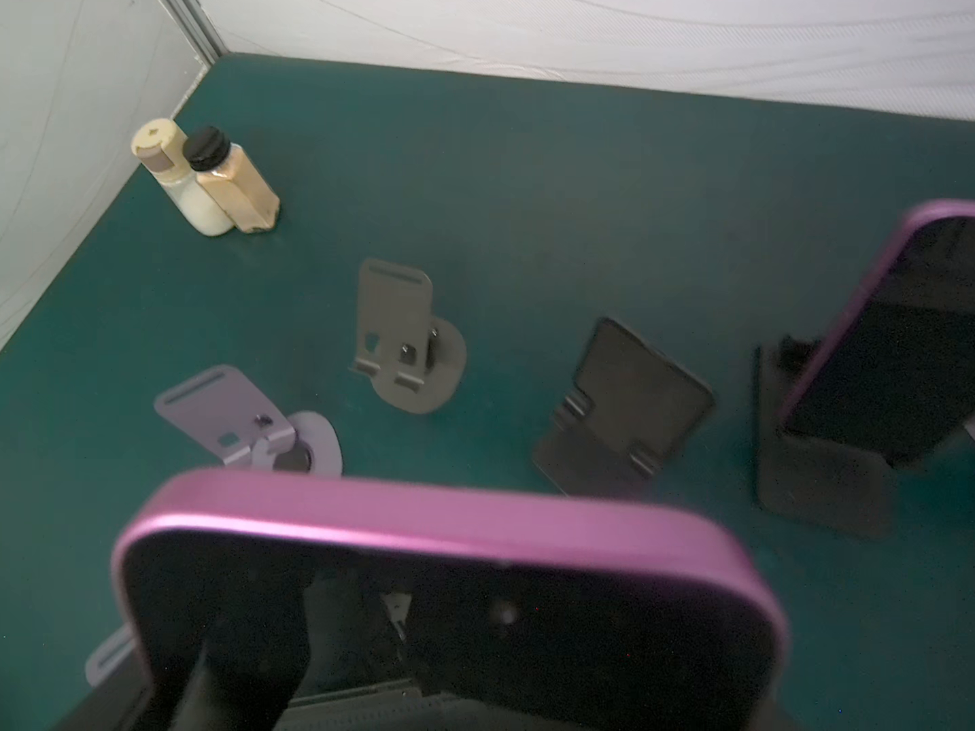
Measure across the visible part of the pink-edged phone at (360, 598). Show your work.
Physical size ≈ 6.9 cm
Edge pixels: (118, 597), (777, 602)
Size in the image = sqrt((777 - 118)^2 + (602 - 597)^2) = 659 px
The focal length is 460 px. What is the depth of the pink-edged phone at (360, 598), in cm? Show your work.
Distance = focal length * physical size / size in the image = 460 * 6.9 / 659 = 4.8 cm
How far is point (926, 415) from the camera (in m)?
0.24
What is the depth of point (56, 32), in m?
0.54
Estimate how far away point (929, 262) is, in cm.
19.3
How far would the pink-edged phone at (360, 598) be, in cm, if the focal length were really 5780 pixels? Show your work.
Distance = focal length * physical size / size in the image = 5780 * 6.9 / 659 = 60.5 cm
